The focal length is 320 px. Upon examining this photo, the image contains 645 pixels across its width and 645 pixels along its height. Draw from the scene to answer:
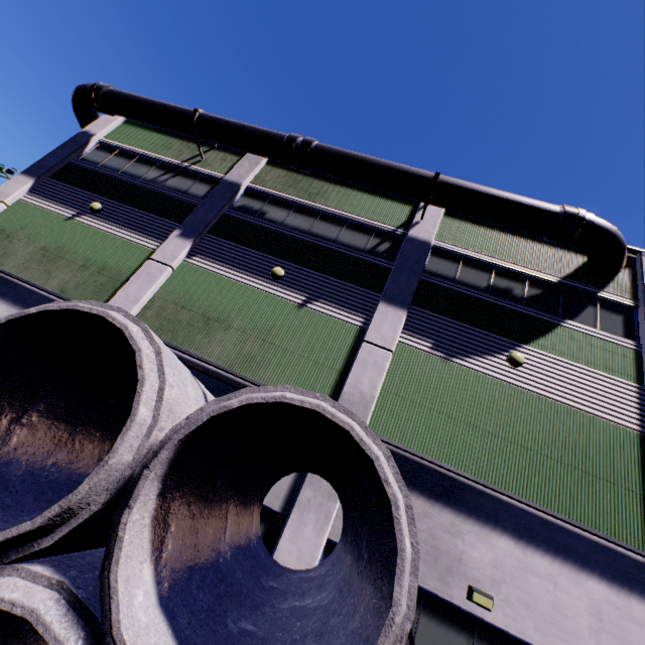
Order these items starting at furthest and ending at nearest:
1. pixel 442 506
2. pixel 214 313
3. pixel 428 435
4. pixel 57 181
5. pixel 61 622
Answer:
pixel 57 181 > pixel 214 313 > pixel 428 435 > pixel 442 506 > pixel 61 622

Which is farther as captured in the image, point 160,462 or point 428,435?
point 428,435

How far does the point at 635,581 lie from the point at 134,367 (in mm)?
11030

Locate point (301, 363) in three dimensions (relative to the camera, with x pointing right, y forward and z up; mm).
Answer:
(-617, 9625, -1218)

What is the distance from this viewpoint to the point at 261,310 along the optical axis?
34.6ft

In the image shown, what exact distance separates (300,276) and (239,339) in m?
3.06

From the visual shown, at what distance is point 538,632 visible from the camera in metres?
6.67

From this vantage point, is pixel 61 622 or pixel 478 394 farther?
pixel 478 394

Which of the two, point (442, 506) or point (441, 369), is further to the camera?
point (441, 369)

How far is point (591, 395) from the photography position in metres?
9.21

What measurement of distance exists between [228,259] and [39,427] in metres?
8.68

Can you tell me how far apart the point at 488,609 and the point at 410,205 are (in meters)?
12.5

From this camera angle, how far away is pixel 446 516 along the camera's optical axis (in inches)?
303

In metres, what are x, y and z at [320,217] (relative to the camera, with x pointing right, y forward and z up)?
(-0.06, 12.94, 4.22)

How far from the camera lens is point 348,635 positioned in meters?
2.33

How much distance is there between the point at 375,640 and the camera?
1869 millimetres

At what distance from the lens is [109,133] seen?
1550 centimetres

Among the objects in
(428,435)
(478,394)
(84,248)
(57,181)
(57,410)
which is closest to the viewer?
(57,410)

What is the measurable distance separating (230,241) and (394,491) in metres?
11.4

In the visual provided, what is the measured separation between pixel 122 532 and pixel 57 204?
1565 centimetres

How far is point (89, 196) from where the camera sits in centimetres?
1326

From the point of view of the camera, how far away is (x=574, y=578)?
280 inches

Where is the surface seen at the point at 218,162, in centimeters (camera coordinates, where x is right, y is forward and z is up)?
(-467, 1444, 715)
